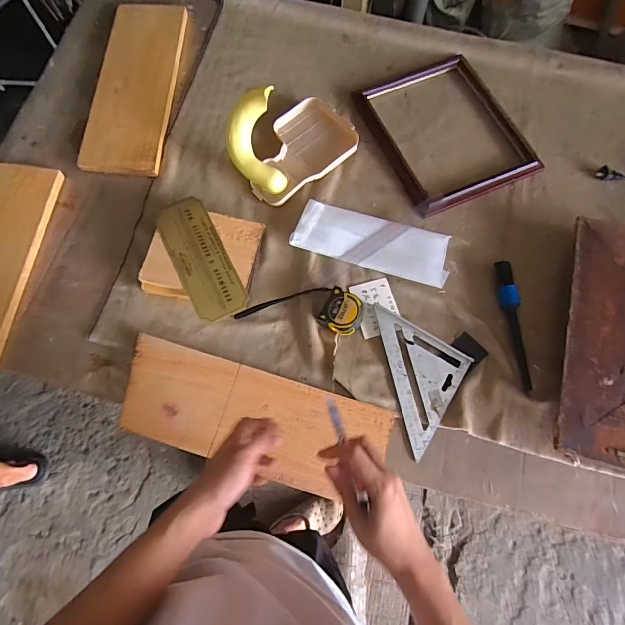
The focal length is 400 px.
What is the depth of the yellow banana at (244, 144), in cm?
69.4
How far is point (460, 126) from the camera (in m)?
0.766
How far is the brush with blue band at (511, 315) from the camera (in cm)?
66.5
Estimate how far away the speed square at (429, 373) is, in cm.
63.8
